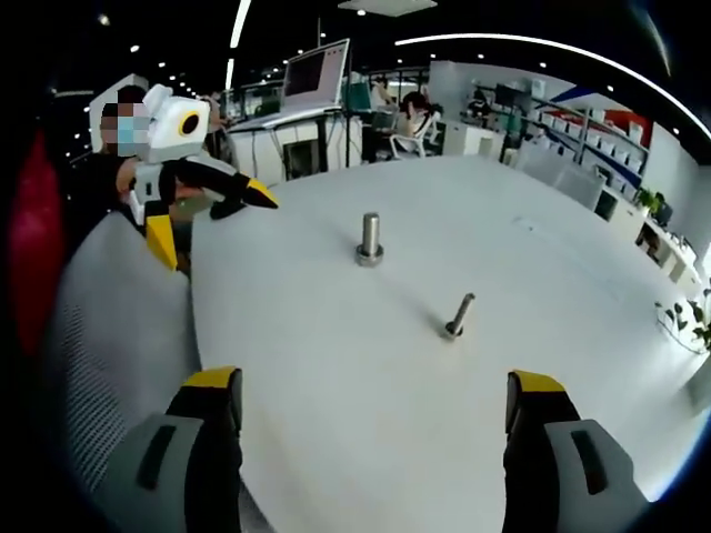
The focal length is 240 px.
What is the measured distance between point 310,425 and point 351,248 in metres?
0.24

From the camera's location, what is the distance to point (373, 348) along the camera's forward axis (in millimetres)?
212

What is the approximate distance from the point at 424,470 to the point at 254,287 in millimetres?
263

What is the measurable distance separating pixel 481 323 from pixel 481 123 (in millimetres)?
3907

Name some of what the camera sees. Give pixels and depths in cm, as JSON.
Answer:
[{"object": "small bolt", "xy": [458, 314], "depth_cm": 19.8}, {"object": "large bolt", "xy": [370, 239], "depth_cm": 28.0}]

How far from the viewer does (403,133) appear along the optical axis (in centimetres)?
199.6

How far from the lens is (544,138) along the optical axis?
2.59 metres

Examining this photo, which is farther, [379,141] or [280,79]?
[280,79]

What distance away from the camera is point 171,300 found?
8.89 inches

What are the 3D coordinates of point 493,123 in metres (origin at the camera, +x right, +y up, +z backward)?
(1.953, 2.243, -2.674)

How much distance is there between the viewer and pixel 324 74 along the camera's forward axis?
0.55 m

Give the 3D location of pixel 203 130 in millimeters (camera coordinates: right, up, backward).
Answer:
(-172, 150, -173)

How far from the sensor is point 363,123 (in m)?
2.33

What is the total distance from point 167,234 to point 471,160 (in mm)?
1016

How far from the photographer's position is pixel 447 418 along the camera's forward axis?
0.16m

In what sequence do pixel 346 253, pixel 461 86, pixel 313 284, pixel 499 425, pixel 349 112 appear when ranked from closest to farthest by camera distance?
pixel 499 425, pixel 313 284, pixel 346 253, pixel 349 112, pixel 461 86

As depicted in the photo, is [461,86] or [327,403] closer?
[327,403]

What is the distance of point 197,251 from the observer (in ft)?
1.06
